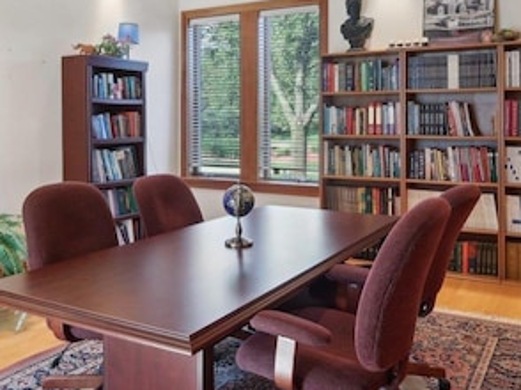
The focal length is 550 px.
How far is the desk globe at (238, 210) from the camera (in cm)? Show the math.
Endpoints: (239, 183), (238, 250)
True size ≈ 30.5 cm
Size in the image = √((239 - 238)² + (250 - 183)²) = 67 px
Distance from the camera = focal length · true size / size in the image = 550 · 30.5 / 67 = 250.4 cm
